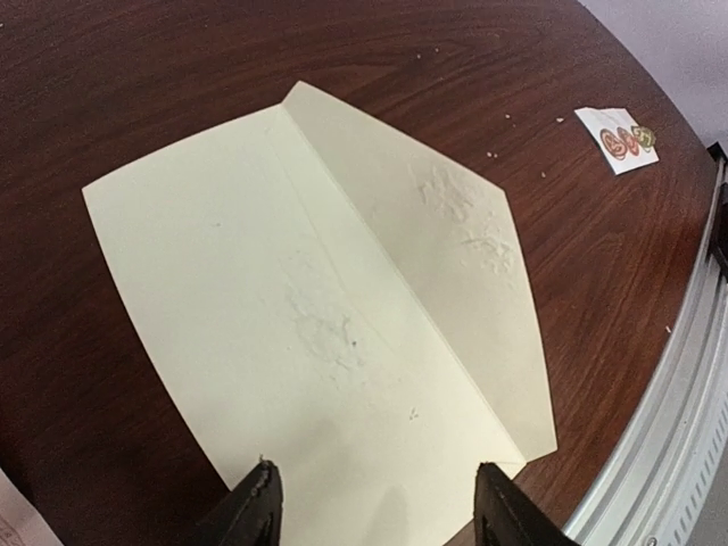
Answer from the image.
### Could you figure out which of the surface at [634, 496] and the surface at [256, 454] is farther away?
the surface at [634, 496]

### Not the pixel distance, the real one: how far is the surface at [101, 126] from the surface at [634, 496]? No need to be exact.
approximately 37 cm

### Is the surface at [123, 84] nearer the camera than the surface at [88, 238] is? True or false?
false

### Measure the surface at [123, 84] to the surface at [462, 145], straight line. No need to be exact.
approximately 20 cm

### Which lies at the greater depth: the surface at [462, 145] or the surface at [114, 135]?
the surface at [462, 145]

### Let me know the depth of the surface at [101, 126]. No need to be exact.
approximately 15 cm

